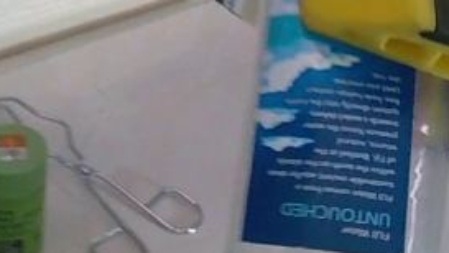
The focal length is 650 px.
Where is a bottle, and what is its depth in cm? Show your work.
Pixel: (341, 214)
Edges: (246, 161), (445, 189)
Size in pixels = √((445 − 246)² + (189 − 161)²) = 201 px
Physical size ≈ 5.2 cm
Depth = focal length × physical size / size in pixels = 650 × 5.2 / 201 = 16.8 cm
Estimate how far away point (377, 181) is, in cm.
16.1
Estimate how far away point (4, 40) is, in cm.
67.4
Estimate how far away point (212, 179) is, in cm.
60.4
